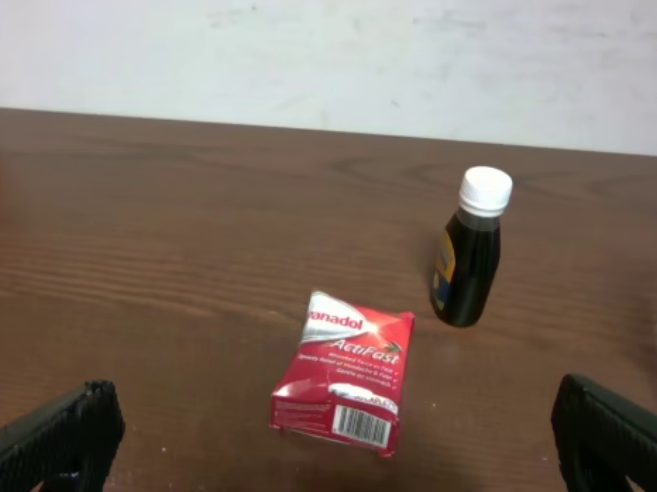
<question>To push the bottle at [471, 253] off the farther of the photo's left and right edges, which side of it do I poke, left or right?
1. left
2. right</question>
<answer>2. right</answer>
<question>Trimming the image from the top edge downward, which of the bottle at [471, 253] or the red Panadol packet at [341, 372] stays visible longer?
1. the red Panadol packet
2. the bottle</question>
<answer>1. the red Panadol packet</answer>
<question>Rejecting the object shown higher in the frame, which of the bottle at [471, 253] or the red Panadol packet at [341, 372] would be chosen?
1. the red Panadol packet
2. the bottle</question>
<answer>1. the red Panadol packet</answer>
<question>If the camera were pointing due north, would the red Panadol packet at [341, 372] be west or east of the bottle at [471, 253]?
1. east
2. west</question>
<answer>2. west</answer>
